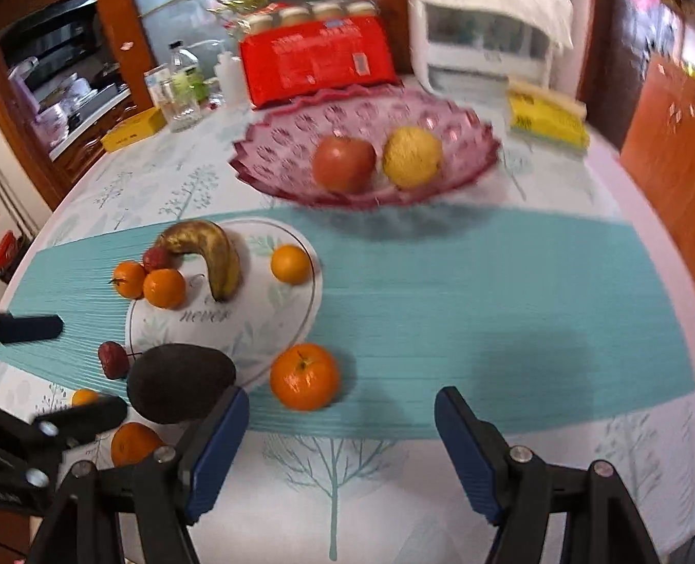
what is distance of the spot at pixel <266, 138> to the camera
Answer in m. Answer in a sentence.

The z-distance from the camera to the spot at pixel <266, 138> is 0.340 meters.

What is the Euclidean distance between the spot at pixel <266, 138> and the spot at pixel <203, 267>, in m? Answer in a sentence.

From the spot at pixel <266, 138> to the spot at pixel <203, 267> it is 0.171 meters.

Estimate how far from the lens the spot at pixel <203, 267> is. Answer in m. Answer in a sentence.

In camera coordinates, the spot at pixel <203, 267> has a depth of 0.293 meters.

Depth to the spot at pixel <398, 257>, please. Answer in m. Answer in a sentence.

The photo places the spot at pixel <398, 257> at a depth of 0.276 meters.

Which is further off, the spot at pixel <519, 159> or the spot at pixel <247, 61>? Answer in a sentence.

In this photo, of the spot at pixel <519, 159> and the spot at pixel <247, 61>, the more distant one is the spot at pixel <247, 61>.

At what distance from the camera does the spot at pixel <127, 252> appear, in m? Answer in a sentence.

The depth of the spot at pixel <127, 252> is 0.328 meters.

